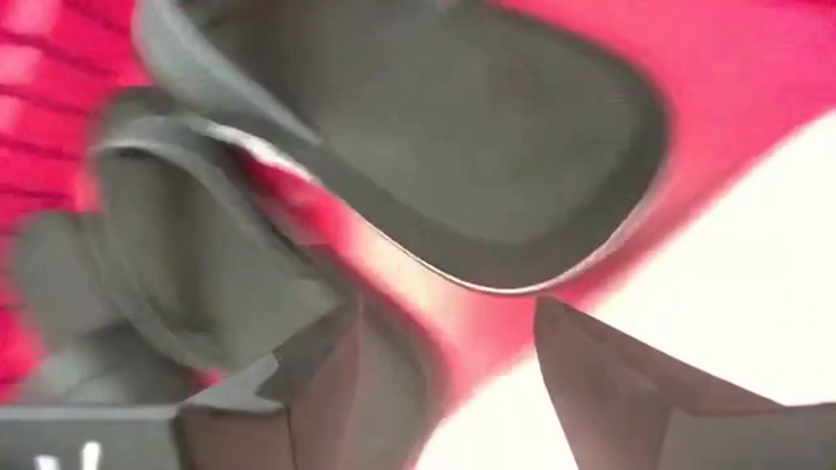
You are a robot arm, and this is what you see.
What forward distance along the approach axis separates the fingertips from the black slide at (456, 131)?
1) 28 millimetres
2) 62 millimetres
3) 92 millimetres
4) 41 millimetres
3
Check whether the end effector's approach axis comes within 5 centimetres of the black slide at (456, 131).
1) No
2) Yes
2
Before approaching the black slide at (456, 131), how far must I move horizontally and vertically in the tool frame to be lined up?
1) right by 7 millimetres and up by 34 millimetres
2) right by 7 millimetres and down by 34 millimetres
1
